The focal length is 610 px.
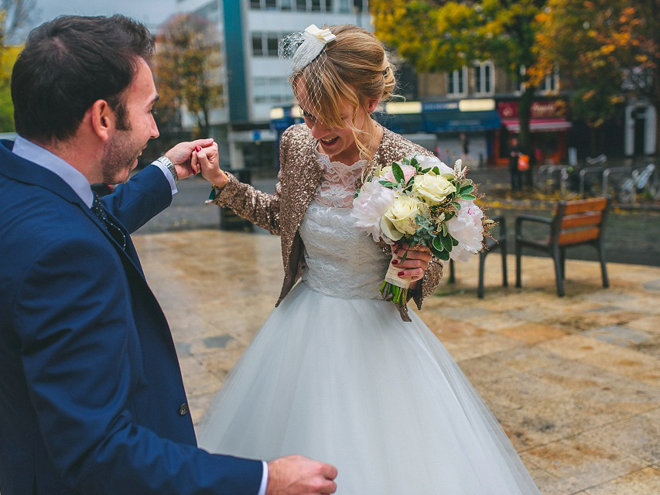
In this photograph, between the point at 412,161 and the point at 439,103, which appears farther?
the point at 439,103

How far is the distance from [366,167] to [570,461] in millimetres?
2054

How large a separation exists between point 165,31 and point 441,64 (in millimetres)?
26475

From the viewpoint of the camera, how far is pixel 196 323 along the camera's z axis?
608cm

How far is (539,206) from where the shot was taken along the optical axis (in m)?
16.9

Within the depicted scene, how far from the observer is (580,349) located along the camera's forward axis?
4.96 m

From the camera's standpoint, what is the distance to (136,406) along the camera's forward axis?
1394mm

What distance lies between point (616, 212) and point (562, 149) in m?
27.4

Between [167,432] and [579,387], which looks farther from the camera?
[579,387]

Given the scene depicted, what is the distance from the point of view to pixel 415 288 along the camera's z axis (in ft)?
7.77

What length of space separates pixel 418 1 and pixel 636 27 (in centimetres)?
623

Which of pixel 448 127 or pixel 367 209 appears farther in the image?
pixel 448 127

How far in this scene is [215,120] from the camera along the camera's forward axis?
47.1m

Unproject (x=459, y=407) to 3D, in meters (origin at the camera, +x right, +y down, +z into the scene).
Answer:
(0.47, 0.58, 2.20)

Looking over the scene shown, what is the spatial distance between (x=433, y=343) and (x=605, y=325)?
149 inches

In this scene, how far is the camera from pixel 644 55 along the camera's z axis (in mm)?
16048

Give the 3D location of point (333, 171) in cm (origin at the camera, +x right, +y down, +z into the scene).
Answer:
(1, -31, 250)

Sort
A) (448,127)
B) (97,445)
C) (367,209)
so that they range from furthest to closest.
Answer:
(448,127)
(367,209)
(97,445)

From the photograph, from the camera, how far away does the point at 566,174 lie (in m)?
18.7

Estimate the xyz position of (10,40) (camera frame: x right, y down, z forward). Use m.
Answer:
(-11.45, -7.42, 21.79)

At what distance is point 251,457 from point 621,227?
11.5 metres

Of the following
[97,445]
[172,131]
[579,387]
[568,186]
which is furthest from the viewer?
[172,131]

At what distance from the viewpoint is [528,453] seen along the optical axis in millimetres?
3358
